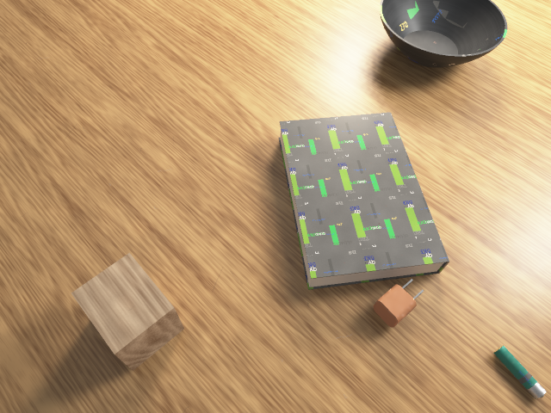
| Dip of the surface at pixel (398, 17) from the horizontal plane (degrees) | 47 |
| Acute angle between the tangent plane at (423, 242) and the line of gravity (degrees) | 90 |
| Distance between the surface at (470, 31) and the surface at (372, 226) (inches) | 13.9 |
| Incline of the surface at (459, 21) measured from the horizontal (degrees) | 46 |
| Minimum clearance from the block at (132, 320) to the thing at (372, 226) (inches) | 4.5 |
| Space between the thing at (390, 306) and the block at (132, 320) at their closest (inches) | 6.5 |
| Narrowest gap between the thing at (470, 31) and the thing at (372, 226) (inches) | 3.6 |
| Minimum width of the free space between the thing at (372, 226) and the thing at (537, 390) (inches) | 3.1 |
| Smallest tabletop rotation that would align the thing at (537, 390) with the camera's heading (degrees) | 37 |
